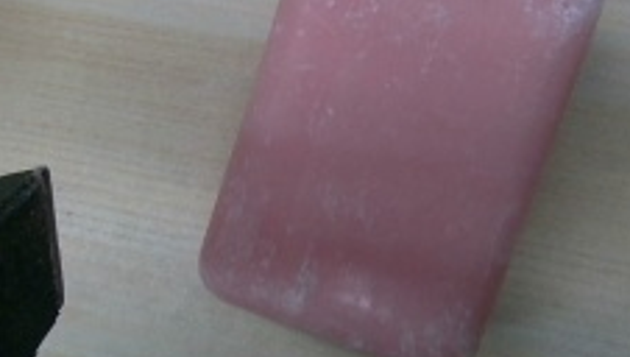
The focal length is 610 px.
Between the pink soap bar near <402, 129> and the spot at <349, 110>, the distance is 1 cm.
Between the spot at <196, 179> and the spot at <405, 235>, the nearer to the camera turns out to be the spot at <405, 235>.
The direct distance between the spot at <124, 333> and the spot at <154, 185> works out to 4 cm.
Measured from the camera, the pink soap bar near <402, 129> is 10 cm away.
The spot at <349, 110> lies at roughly 10 cm from the camera.
